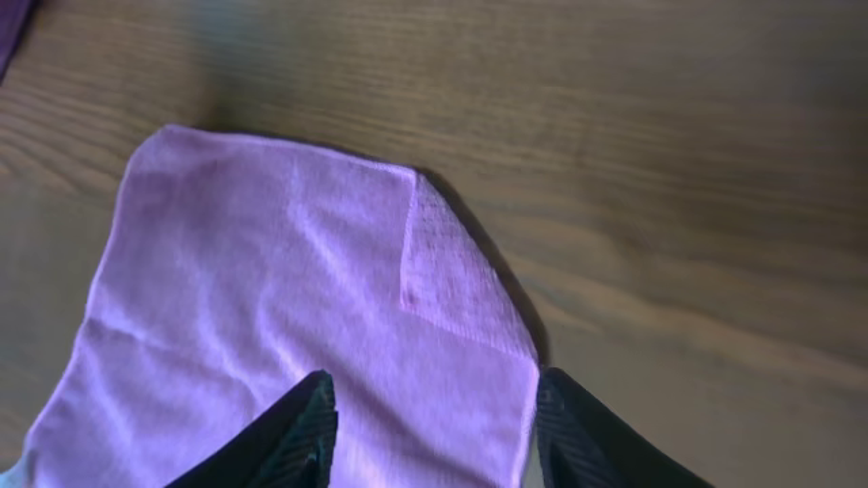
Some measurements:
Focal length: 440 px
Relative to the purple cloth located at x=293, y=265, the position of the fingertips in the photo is lower.
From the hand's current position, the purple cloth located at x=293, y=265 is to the left.
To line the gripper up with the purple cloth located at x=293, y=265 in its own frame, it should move 84 mm left and 53 mm down.
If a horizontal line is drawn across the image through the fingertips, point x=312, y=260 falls above it.
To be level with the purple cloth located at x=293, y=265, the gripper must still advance 166 mm.
